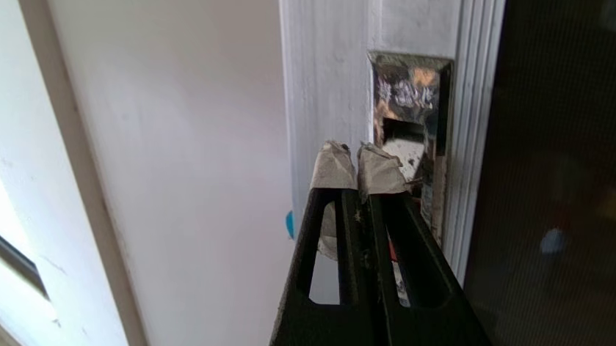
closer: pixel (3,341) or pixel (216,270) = pixel (216,270)
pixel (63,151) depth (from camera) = 0.762 meters
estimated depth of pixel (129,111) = 0.613 meters
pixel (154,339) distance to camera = 0.917 meters
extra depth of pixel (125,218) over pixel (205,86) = 0.251 meters
